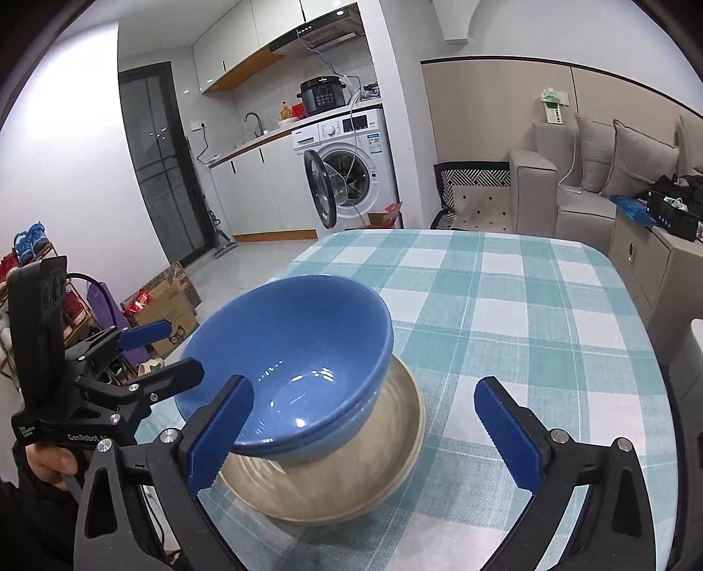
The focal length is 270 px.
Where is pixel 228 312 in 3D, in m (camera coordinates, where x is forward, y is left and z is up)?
(0.226, 0.125, -0.008)

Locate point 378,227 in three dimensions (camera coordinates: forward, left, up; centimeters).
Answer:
(136.3, -7.1, 40.0)

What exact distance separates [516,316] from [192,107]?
9.605ft

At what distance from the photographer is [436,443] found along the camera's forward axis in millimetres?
212

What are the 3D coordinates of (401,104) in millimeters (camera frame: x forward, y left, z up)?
(1095, -191, 1022)

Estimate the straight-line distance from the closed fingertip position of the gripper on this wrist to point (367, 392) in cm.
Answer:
1.3

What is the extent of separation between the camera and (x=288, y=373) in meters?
0.241

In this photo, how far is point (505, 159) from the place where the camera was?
56.24 inches

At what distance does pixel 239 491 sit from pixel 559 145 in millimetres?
1915

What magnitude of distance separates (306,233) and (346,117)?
38.82 inches

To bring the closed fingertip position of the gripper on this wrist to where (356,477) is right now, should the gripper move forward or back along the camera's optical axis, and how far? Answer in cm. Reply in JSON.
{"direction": "forward", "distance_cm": 5.8}

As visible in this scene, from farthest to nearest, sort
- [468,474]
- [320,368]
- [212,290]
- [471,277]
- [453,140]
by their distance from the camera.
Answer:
[212,290] > [453,140] > [471,277] > [320,368] > [468,474]

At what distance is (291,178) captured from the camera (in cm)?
173.8

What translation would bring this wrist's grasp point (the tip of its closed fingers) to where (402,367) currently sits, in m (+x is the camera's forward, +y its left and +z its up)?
(0.113, -0.034, -0.022)

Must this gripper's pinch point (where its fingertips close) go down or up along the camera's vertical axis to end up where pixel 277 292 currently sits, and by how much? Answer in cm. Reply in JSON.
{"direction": "up", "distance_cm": 4.7}

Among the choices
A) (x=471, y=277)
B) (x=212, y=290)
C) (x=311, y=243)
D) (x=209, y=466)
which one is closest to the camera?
(x=209, y=466)

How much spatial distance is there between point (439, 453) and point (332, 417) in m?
0.135

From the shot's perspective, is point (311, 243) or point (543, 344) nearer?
point (543, 344)

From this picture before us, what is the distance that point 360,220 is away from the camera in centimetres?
159.2

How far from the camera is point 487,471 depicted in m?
0.176

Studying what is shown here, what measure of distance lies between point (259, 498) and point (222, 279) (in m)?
1.961

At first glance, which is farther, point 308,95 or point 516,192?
point 308,95

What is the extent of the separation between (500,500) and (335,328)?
207mm

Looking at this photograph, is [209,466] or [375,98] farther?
[375,98]

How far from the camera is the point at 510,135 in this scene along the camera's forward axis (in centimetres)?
130.4

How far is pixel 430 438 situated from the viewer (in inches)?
8.59

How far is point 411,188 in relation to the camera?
4.530 feet
